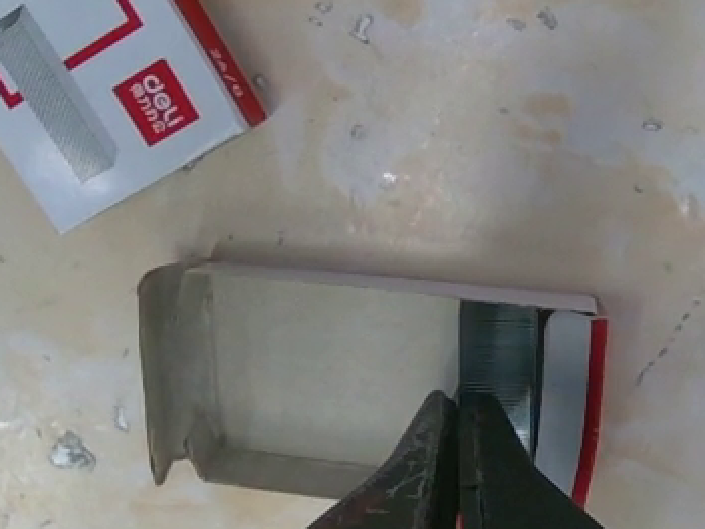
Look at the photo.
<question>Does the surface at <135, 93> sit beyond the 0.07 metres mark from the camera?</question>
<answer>yes</answer>
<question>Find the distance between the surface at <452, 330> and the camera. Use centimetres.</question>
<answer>14.5 centimetres</answer>
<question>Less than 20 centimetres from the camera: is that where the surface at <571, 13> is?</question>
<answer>yes</answer>
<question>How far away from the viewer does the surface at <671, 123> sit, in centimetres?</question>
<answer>12.7 centimetres</answer>
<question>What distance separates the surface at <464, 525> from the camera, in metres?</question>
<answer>0.089 metres</answer>
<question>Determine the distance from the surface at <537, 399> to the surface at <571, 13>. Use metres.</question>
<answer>0.062 metres</answer>
